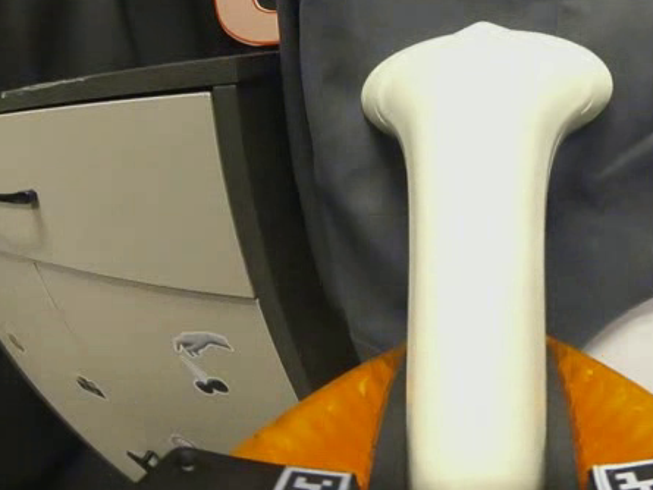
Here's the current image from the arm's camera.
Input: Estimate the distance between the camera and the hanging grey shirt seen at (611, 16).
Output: Approximately 0.178 meters.
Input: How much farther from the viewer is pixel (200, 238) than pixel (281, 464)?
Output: Approximately 0.230 meters.
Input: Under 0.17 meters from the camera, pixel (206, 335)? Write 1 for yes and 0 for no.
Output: 0
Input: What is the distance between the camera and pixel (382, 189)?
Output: Approximately 0.243 meters.
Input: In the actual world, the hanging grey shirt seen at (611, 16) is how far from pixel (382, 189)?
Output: Approximately 0.156 meters.
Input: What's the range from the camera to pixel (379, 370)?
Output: Approximately 0.134 meters.
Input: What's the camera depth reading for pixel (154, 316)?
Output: Approximately 0.399 meters.
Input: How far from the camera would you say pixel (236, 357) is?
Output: Approximately 0.386 meters.
